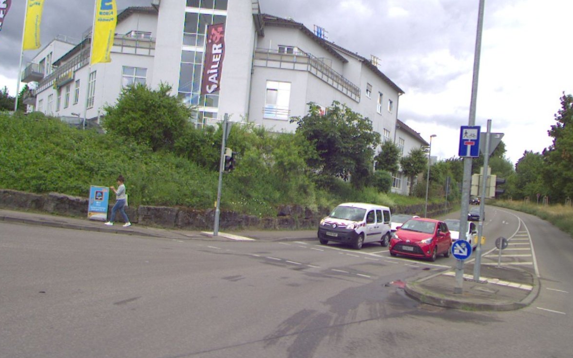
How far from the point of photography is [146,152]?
2111cm

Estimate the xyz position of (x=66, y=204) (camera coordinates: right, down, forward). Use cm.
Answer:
(-748, 84, 1654)

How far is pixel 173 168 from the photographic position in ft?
68.3

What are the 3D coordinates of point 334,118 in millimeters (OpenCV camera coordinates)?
(2981, -3566, 29444)

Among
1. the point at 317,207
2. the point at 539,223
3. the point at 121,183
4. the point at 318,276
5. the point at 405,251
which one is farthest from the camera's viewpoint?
the point at 539,223

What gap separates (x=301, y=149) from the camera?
28.3m

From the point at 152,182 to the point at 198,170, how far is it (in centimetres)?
299

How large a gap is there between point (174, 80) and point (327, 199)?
1524cm

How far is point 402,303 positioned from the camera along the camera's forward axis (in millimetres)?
8806

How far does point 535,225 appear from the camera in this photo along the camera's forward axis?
48.4 metres

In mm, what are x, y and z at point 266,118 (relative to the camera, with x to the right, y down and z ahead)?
(-1544, -4532, 37990)

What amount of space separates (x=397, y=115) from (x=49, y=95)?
39985 millimetres

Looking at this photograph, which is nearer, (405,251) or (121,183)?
(121,183)

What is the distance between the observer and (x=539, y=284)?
44.9 feet

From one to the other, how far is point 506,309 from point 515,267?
10.3 metres

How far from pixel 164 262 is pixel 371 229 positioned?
11.4 metres

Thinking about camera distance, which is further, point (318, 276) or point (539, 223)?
point (539, 223)

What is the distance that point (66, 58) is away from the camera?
58.6 m

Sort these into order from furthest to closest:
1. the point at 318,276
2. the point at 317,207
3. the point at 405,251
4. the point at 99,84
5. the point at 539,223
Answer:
the point at 539,223 → the point at 99,84 → the point at 317,207 → the point at 405,251 → the point at 318,276

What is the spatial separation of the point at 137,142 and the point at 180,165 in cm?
219

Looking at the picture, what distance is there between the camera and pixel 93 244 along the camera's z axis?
1134cm

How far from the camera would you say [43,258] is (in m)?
8.66

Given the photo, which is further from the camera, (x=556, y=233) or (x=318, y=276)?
(x=556, y=233)
